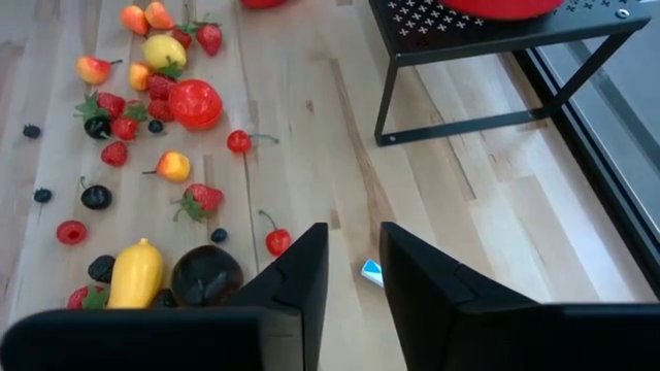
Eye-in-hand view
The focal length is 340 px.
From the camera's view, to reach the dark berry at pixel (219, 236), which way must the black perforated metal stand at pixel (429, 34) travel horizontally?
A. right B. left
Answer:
B.
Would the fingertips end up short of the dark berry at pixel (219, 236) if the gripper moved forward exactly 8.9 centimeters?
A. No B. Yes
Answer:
B.
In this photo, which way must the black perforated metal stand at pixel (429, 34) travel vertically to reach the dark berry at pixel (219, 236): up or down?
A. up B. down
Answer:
B.
